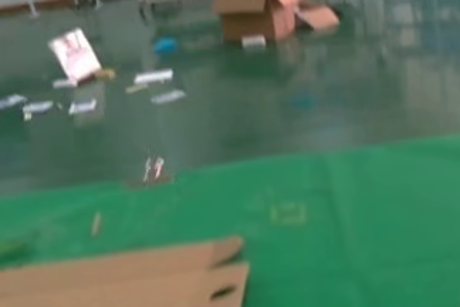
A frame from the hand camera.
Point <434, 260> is 0.0 in above the table.
